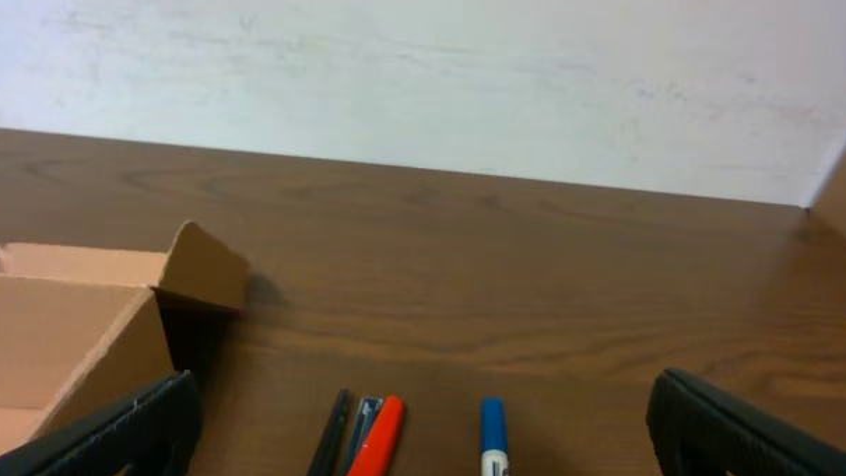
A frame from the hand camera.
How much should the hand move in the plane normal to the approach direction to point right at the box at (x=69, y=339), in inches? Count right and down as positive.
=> (-7.1, 2.9)
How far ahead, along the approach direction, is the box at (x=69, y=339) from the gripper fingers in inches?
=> 4.6
